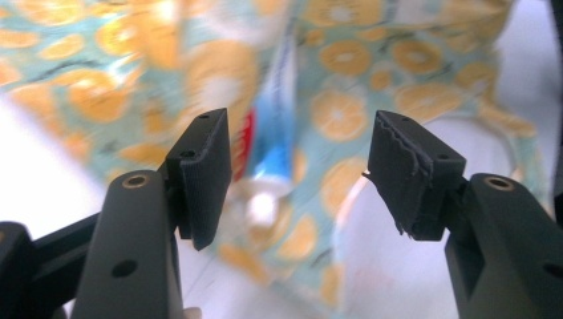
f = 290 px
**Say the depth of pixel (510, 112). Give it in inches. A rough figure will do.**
Estimated at 11 inches.

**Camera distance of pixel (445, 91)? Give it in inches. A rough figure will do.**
Around 11 inches.

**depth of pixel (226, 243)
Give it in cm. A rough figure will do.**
I'd estimate 19 centimetres.

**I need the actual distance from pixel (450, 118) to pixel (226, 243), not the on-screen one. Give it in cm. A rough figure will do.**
About 22 centimetres apart.

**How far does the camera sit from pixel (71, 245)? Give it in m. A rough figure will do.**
It's 0.07 metres away.

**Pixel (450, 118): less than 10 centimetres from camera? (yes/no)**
no

